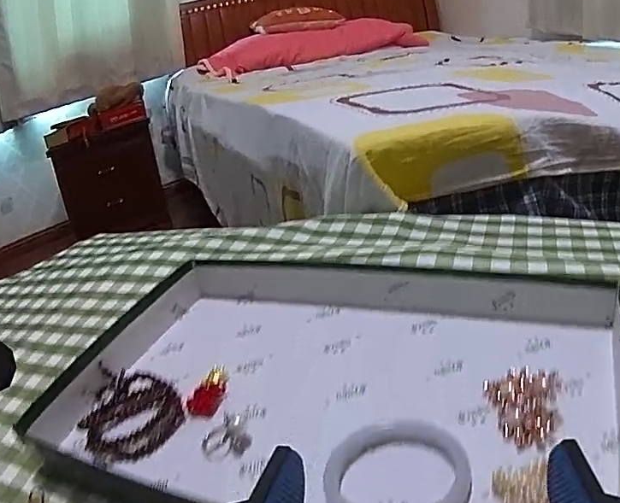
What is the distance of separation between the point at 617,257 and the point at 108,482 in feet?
1.46

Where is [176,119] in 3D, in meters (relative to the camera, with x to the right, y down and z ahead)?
(-0.554, -0.541, 2.049)

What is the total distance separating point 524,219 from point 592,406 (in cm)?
31.5

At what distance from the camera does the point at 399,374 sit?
0.30 meters

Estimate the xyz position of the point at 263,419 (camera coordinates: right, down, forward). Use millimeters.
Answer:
(-29, 95, 290)

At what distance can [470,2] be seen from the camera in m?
2.44

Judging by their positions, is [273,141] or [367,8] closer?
[273,141]

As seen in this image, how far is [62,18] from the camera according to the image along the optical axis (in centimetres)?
209.2

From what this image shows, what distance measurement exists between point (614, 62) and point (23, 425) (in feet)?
5.03

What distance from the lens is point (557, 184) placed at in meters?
0.64

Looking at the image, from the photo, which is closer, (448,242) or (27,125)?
(448,242)

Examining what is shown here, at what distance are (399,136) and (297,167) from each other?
0.636ft

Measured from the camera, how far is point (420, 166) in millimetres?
587

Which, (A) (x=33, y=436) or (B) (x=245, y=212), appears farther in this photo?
(B) (x=245, y=212)

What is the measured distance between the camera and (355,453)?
24.8 cm

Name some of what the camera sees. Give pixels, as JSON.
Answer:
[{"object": "dark bead necklace", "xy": [133, 416]}, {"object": "pale bangle", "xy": [398, 493]}, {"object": "small clear ring", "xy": [227, 443]}]

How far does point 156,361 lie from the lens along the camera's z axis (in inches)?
14.44

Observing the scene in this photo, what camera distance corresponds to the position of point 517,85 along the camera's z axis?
0.87 meters
